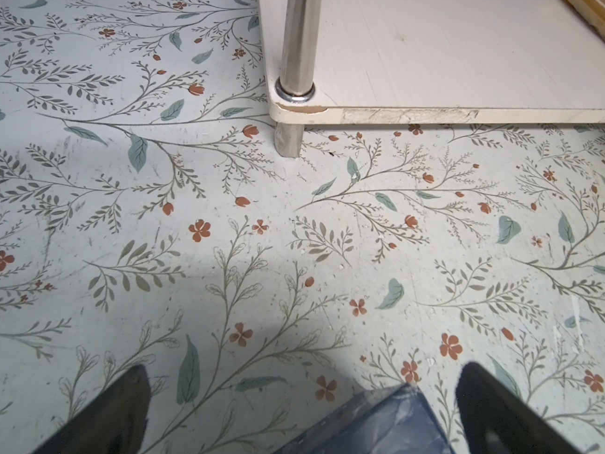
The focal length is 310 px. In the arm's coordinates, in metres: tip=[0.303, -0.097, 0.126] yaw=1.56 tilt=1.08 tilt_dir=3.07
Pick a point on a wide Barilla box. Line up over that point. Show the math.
Wide Barilla box: at (369, 440)
Where the gripper would land: (279, 411)
Offset right in the image: about 0.031 m
Offset up in the image: about -0.014 m
Image right, in the arm's axes = (cos(yaw), sin(yaw)) = (cos(1.56), sin(1.56)) = (0.011, 1.000)
Image up, in the arm's axes = (-sin(yaw), cos(yaw)) = (-1.000, 0.011)
Move = offset right * image right + offset up * image up = 0.031 * (0.011, 1.000) + (-0.014) * (-1.000, 0.011) = (0.014, 0.031) m
New position = tip + move = (0.303, -0.097) + (0.014, 0.031) = (0.317, -0.066) m
Distance to move = sqrt(0.014^2 + 0.031^2) = 0.034 m
Lined up already (within 0.02 m)? 0.034 >= 0.02, so no
